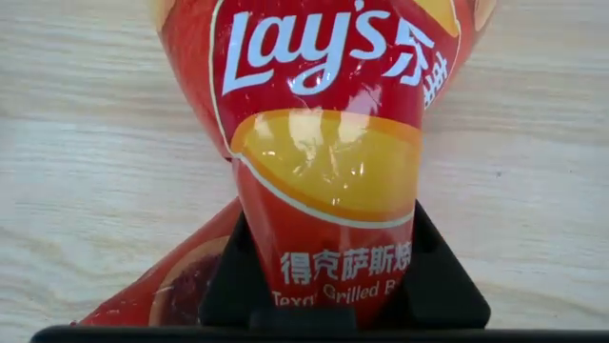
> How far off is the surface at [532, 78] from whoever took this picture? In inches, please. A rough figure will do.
8
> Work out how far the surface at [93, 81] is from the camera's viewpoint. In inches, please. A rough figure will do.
8
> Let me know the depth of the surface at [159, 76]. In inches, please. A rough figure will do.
8
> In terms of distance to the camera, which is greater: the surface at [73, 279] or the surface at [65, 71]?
surface at [65, 71]
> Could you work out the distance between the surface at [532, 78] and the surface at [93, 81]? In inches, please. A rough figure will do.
12
